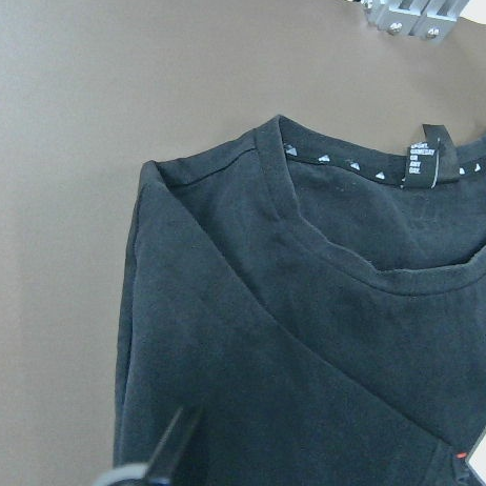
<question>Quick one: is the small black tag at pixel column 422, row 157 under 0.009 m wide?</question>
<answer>nope</answer>
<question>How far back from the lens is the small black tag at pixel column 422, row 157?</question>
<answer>32.3 cm or so.</answer>
